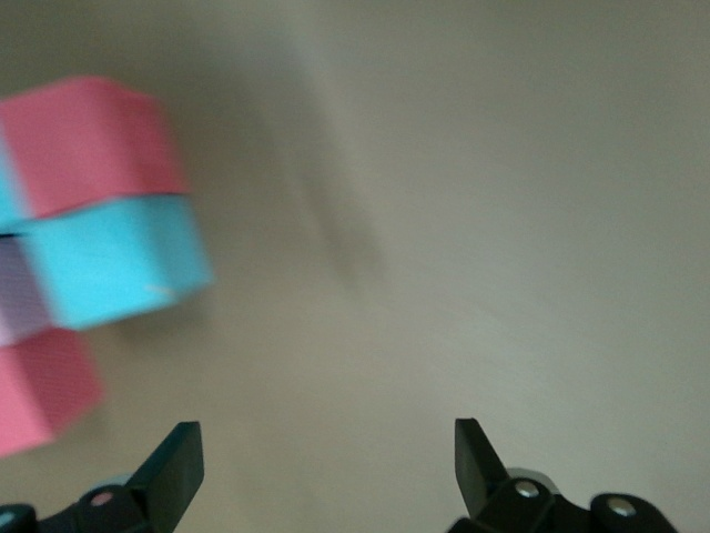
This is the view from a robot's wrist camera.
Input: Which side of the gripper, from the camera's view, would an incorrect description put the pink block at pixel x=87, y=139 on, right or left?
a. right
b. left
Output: a
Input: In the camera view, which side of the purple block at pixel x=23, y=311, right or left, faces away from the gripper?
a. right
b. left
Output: b
